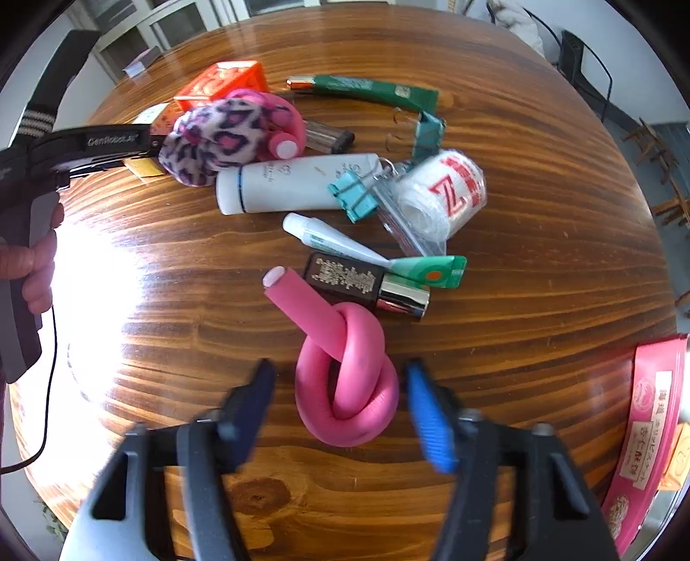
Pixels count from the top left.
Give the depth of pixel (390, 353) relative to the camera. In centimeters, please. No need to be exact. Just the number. 13
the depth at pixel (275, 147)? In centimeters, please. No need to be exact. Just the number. 12
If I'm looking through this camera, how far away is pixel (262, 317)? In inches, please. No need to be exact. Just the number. 5
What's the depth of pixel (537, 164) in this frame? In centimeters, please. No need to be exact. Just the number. 15
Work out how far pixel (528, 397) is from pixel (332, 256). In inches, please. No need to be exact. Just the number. 5
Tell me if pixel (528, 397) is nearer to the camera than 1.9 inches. no
